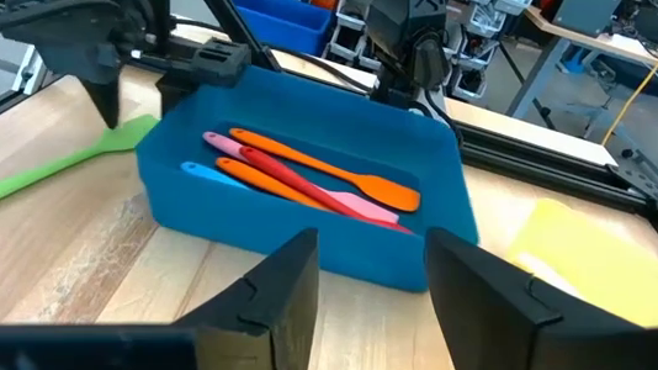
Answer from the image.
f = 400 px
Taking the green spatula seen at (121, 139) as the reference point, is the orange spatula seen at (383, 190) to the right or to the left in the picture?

Right.

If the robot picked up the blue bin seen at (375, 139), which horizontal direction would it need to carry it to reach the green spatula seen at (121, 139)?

Left.

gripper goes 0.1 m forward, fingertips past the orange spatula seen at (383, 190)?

No.

